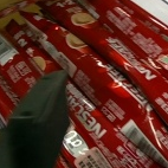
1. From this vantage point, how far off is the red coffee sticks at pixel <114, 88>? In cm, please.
approx. 14.4 centimeters
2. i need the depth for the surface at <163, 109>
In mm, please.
approx. 129 millimeters
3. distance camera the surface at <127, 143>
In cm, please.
approx. 13.9 centimeters
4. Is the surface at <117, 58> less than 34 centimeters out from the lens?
yes
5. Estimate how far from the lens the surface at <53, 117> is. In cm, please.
approx. 7.6 centimeters
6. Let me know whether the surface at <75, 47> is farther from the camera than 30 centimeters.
no
